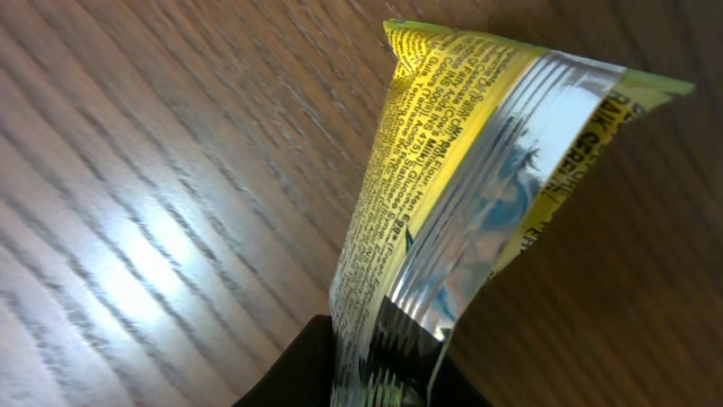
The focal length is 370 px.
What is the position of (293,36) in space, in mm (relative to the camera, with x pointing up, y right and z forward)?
(44, -19, 97)

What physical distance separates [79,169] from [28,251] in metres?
0.029

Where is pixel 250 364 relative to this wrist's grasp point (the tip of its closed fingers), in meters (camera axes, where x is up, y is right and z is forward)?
(-0.015, -0.034, 0.015)

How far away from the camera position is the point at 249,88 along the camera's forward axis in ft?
0.322

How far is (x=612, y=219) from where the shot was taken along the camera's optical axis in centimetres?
10.8

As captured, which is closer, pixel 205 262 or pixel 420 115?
pixel 420 115

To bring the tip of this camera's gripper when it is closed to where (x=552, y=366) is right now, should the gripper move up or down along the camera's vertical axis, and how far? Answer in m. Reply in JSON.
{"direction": "down", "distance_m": 0.018}

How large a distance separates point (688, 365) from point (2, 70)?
21.8 cm

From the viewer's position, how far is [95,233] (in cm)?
10.2

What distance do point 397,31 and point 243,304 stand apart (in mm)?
87

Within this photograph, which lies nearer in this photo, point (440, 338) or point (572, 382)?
point (440, 338)

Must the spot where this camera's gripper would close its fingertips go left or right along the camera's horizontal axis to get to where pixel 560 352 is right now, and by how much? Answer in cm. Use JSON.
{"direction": "right", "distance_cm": 6.3}

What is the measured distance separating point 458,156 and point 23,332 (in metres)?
0.132

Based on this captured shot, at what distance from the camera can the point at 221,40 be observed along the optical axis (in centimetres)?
9.6

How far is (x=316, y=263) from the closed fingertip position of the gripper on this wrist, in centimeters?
2.4

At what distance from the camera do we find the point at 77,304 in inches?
4.15

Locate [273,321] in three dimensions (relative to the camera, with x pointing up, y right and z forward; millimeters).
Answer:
(-35, -27, 109)

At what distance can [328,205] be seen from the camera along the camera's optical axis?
104mm

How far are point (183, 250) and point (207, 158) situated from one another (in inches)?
1.07

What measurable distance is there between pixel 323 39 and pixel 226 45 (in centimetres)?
2.6

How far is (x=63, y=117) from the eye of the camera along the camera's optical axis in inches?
3.83

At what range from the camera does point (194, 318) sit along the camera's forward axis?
0.353 ft

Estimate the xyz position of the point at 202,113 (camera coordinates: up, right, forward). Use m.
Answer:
(0.024, -0.044, 0.099)

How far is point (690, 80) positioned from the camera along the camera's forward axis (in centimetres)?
10.3
